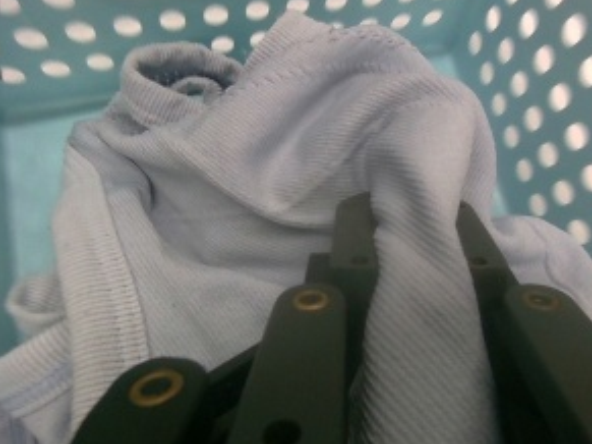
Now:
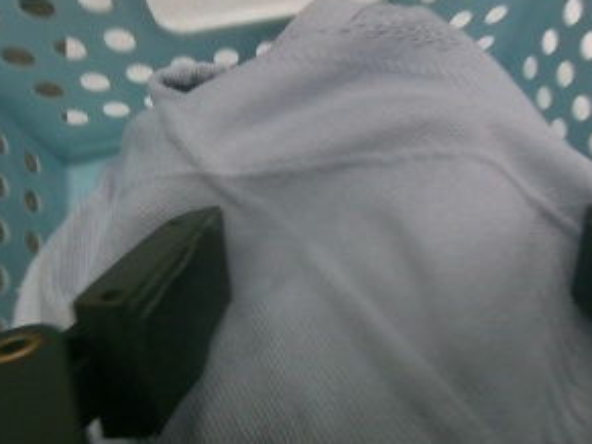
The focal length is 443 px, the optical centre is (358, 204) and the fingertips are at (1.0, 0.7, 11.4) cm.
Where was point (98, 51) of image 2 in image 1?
[33, 6]
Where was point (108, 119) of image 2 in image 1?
[47, 78]
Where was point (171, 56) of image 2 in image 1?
[114, 14]
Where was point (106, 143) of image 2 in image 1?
[47, 104]
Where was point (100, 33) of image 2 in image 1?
out of view
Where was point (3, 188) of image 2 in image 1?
out of view
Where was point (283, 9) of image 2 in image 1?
out of view
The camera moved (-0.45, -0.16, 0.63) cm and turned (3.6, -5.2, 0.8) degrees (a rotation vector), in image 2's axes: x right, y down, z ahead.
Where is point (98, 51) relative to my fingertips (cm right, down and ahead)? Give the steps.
Match in image 1: (33, 6)
Lens distortion: small
Corrected for the turn = (33, 6) rotated by (-3.6, 5.2, -0.8) degrees = (96, 53)
Shift in x = 96 − 98 = -2 px, too small to triangulate
Depth by eye ≈ 13.8 cm
Right of the camera = (x − centre x) × depth ÷ focal length = (98 − 358) × 13.8 ÷ 443 = -8.1 cm
Down from the camera = (y − centre y) × depth ÷ focal length = (51 − 204) × 13.8 ÷ 443 = -4.8 cm
From the fingertips = (right, down, depth) − fingertips = (-8.1, -4.8, 13.8) − (1.0, 0.7, 11.4) = (-9.1, -5.5, 2.4) cm
Would the fingertips close on that exact spot? no
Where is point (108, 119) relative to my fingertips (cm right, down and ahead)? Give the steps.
Match in image 1: (47, 78)
Lens distortion: small
Corrected for the turn = (47, 78) rotated by (-3.6, 5.2, -0.8) degrees = (106, 117)
Shift in x = 106 − 108 = -2 px, too small to triangulate
Depth by eye ≈ 16.4 cm
Right of the camera = (x − centre x) × depth ÷ focal length = (108 − 358) × 16.4 ÷ 443 = -9.3 cm
Down from the camera = (y − centre y) × depth ÷ focal length = (119 − 204) × 16.4 ÷ 443 = -3.1 cm
From the fingertips = (right, down, depth) − fingertips = (-9.3, -3.1, 16.4) − (1.0, 0.7, 11.4) = (-10.3, -3.8, 5.0) cm
Would the fingertips close on that exact spot? no
